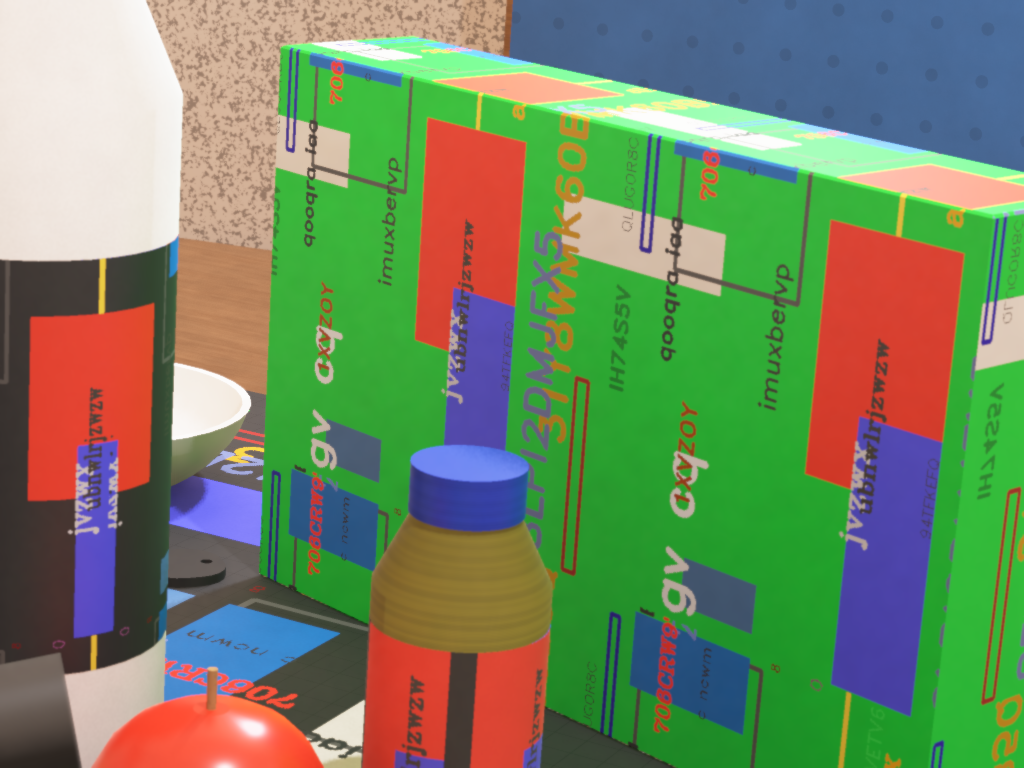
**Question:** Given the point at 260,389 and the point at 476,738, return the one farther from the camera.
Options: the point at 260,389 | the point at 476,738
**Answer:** the point at 260,389

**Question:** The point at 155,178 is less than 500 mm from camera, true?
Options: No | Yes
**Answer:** No

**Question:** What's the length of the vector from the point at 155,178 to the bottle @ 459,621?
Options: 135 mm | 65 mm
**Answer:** 135 mm

